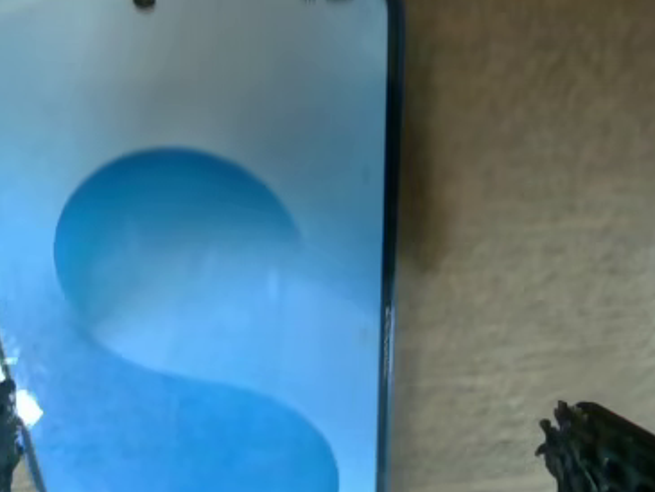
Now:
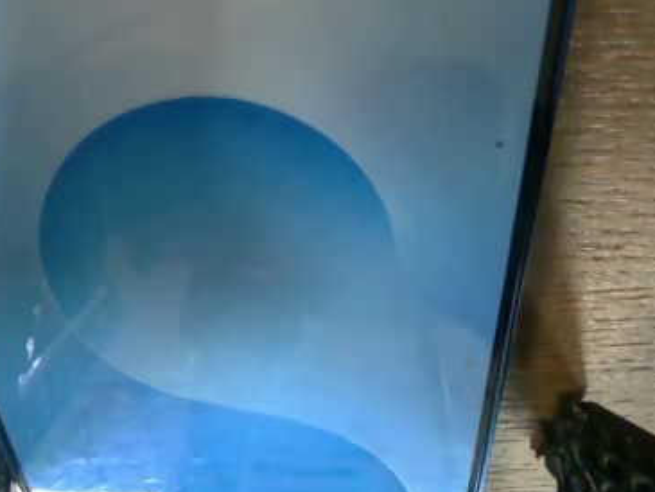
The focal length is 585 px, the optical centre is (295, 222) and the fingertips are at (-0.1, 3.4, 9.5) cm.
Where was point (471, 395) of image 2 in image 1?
[367, 359]
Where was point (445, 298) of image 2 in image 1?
[343, 286]
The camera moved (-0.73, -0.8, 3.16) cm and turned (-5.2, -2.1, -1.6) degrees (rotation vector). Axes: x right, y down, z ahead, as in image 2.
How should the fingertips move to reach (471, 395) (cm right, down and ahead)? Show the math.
Same point in image 1: (367, 359)
Lens distortion: small
With the camera's turn undone = (367, 359) rotated by (5.2, 2.1, 1.6) degrees = (384, 307)
Parallax in y = 307 - 395 = -88 px
Pixels from centre = 307 - 222 = 85 px
Depth = (focal length · move down - pixels from centre · move ahead) / parallax = (585 · (-0.8) - 85 · 3.16) / (-88) = (-468 - 268.6) / (-88) = -736.6 / (-88) = 8.4 cm
Right of the camera = (x - centre x) · depth / focal length = (471 - 295) · 8.4 / 585 = 2.5 cm
Down from the camera = (y - centre y) · depth / focal length = (395 - 222) · 8.4 / 585 = 2.5 cm
Offset = (right, down, depth) - fingertips = (2.5, 2.5, 8.4) - (-0.1, 3.4, 9.5) = (2.6, -0.9, -1.1) cm
Would the fingertips close on that exact spot? maybe
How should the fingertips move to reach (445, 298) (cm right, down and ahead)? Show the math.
Same point in image 1: (343, 286)
Lens distortion: small
With the camera's turn undone = (343, 286) rotated by (5.2, 2.1, 1.6) degrees = (363, 234)
Parallax in x = 363 - 445 = -82 px
Pixels from centre = 363 - 295 = 68 px
Depth = (focal length · move right - pixels from centre · move ahead) / parallax = (585 · (-0.73) - 68 · 3.16) / (-82) = (-427.05 - 214.88) / (-82) = -641.93 / (-82) = 7.8 cm
Right of the camera = (x - centre x) · depth / focal length = (445 - 295) · 7.8 / 585 = 2.0 cm
Down from the camera = (y - centre y) · depth / focal length = (298 - 222) · 7.8 / 585 = 1.0 cm
Offset = (right, down, depth) - fingertips = (2.0, 1.0, 7.8) - (-0.1, 3.4, 9.5) = (2.1, -2.4, -1.7) cm
Would the fingertips close on that exact spot? no
